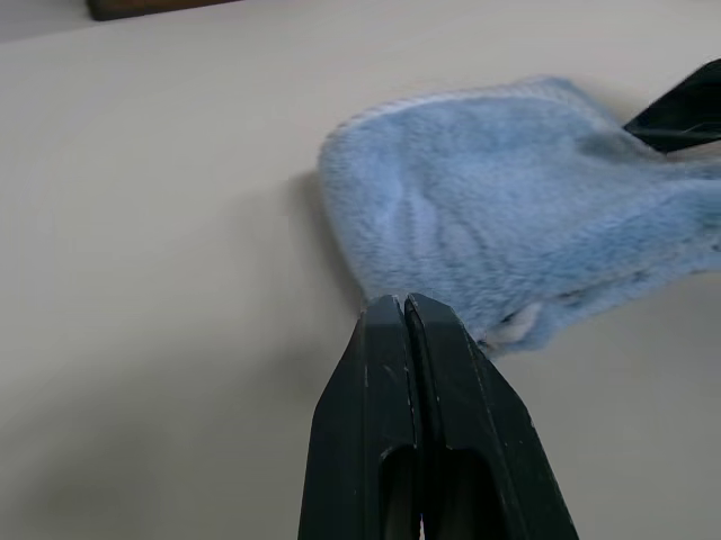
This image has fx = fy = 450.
What's the difference between how far the point at <693, 186> is and how far the point at <409, 371> is from the camera? Use inches.

2.9in

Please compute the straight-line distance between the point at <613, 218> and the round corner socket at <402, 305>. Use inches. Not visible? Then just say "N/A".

N/A

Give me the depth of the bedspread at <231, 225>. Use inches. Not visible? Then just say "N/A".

N/A

Let me check the distance from the point at <711, 260> to the point at <248, 204>. Use inches.

7.2in

